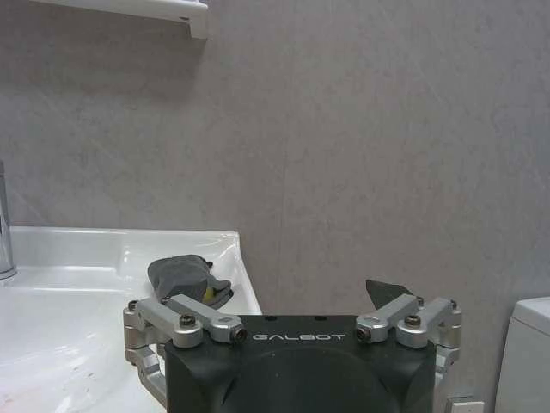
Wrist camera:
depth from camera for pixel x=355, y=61 The estimated depth of pixel x=355, y=61 from the camera is 26.9 in.
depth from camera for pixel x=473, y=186 The estimated depth of pixel x=473, y=186 from the camera is 30.5 in.
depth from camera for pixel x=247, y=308 The estimated depth of pixel x=247, y=308 from the camera is 17.0 in.
